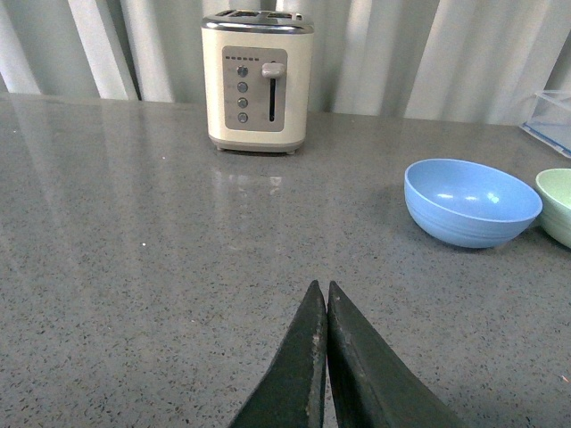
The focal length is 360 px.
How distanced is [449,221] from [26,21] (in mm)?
851

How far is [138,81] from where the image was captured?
2.505 ft

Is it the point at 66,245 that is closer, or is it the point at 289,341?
the point at 289,341

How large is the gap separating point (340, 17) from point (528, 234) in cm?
50.5

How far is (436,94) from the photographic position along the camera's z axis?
28.71 inches

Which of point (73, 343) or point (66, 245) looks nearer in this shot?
point (73, 343)

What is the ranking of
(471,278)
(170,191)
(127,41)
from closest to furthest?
(471,278) → (170,191) → (127,41)

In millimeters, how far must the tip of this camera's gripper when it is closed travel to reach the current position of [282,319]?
185

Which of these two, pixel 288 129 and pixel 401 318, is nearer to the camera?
pixel 401 318

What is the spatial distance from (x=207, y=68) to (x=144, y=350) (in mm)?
375

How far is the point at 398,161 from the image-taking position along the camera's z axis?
1.835 ft

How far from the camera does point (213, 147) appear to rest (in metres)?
0.572

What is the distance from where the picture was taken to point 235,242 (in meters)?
0.361

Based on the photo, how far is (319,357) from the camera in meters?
0.071

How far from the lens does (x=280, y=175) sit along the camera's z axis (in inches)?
19.58

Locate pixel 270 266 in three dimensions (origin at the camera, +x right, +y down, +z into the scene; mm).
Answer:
(-13, 43, 332)

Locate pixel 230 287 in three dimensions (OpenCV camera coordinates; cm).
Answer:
(-4.7, 5.8, 30.5)

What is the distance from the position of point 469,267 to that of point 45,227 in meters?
0.432

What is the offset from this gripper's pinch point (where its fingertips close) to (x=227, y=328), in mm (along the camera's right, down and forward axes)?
(-53, 61, 166)

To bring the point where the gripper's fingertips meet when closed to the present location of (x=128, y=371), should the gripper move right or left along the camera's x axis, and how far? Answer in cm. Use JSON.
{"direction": "left", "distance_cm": 11.3}

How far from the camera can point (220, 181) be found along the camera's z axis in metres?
0.474

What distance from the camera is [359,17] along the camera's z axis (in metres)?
0.643

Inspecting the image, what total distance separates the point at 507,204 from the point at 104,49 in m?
0.753

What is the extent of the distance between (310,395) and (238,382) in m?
0.190

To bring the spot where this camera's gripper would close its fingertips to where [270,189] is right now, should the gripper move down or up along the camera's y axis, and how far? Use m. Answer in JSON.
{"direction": "up", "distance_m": 0.060}

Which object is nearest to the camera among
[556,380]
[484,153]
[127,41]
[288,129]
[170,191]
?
[556,380]

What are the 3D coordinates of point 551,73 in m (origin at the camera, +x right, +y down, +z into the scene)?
(0.537, -0.294, 0.711)
